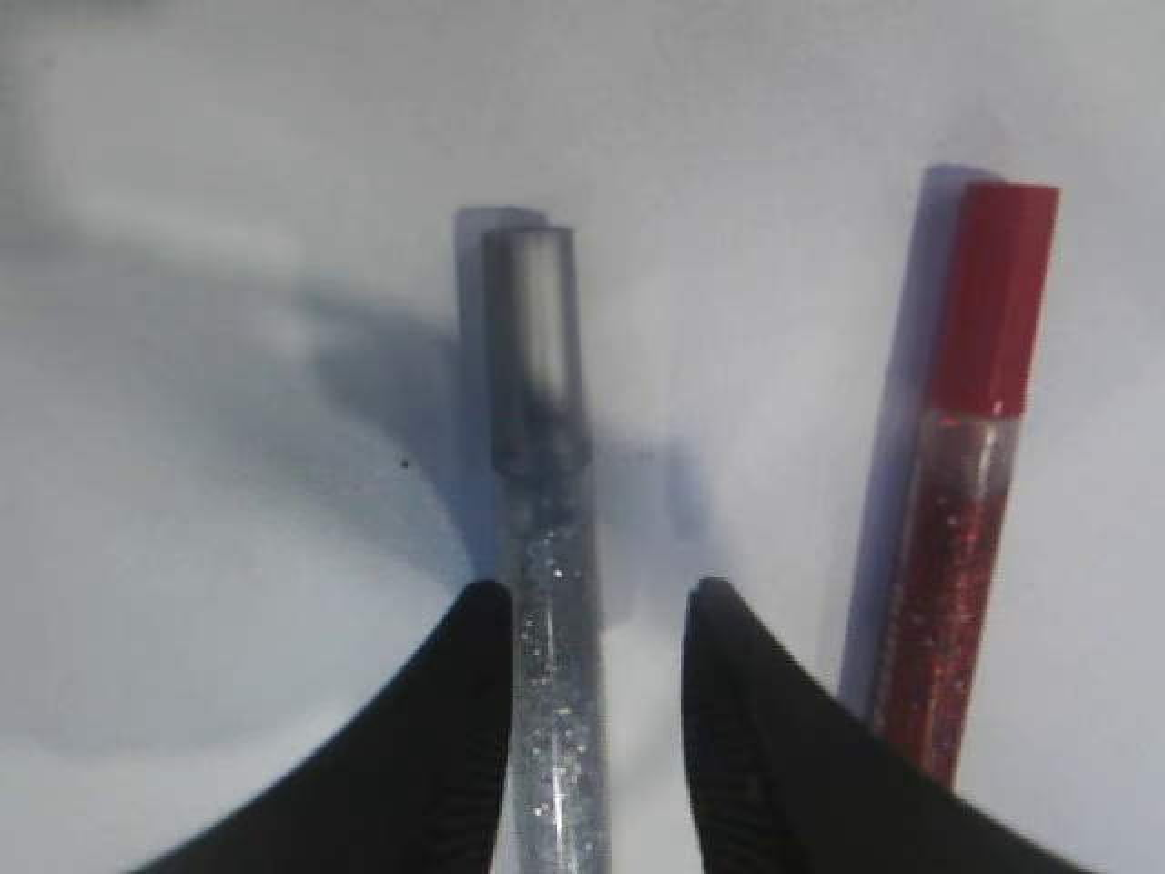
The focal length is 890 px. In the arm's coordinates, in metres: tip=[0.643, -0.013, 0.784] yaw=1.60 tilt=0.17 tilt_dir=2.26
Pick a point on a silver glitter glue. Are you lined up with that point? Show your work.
Silver glitter glue: at (548, 548)
Where the gripper would land: (591, 613)
Error right in the picture ≈ -0.007 m
Error up in the picture ≈ 0.010 m
Picture right, in the arm's axes = (cos(yaw), sin(yaw)) = (cos(1.60), sin(1.60)) = (-0.029, 1.000)
Picture up, in the arm's axes = (-sin(yaw), cos(yaw)) = (-1.000, -0.029)
Move = error right × picture right + error up × picture up = -0.007 × (-0.029, 1.000) + 0.010 × (-1.000, -0.029) = (-0.010, -0.007) m
Target = tip + move = (0.643, -0.013) + (-0.010, -0.007) = (0.633, -0.020) m
Distance to move = √((-0.010)² + (-0.007)²) = 0.012 m
Lined up (within 0.02 m)? 0.012 < 0.02, so yes
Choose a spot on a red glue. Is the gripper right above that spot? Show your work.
Red glue: at (956, 512)
Where the gripper would land: (591, 613)
Error right in the picture ≈ 0.054 m
Error up in the picture ≈ 0.012 m
Picture right, in the arm's axes = (cos(yaw), sin(yaw)) = (cos(1.60), sin(1.60)) = (-0.029, 1.000)
Picture up, in the arm's axes = (-sin(yaw), cos(yaw)) = (-1.000, -0.029)
Move = error right × picture right + error up × picture up = 0.054 × (-0.029, 1.000) + 0.012 × (-1.000, -0.029) = (-0.014, 0.054) m
Target = tip + move = (0.643, -0.013) + (-0.014, 0.054) = (0.629, 0.041) m
Distance to move = √((-0.014)² + 0.054²) = 0.056 m
Lined up (within 0.02 m)? 0.056 ≥ 0.02, so no
